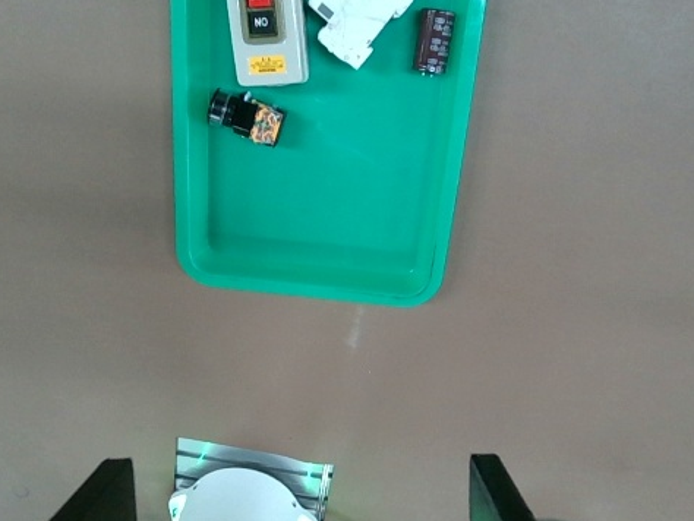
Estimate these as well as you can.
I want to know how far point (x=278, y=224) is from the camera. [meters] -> Roughly 0.575 m from the viewpoint.
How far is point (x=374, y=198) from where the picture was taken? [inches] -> I'd say 22.0 in.
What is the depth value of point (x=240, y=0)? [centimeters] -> Roughly 45.2 cm.
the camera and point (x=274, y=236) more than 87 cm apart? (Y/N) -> N
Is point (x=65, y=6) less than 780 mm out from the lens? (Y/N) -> Y
